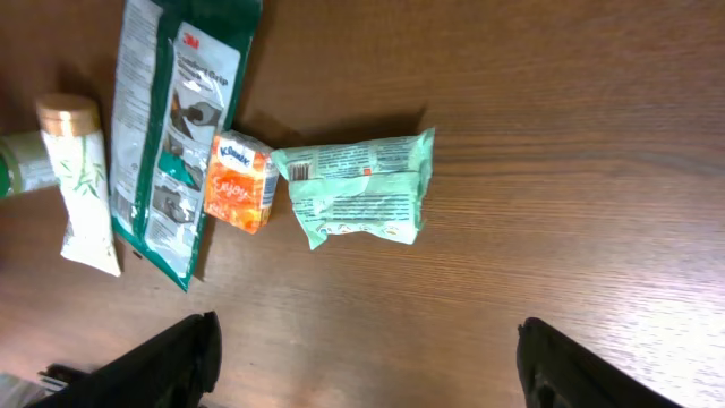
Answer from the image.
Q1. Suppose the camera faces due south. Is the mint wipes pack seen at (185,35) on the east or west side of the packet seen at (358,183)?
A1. east

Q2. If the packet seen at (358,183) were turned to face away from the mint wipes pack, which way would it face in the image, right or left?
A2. right

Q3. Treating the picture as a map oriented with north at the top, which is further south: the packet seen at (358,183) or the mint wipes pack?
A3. the packet

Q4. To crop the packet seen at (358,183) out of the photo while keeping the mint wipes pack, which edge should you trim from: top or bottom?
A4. bottom

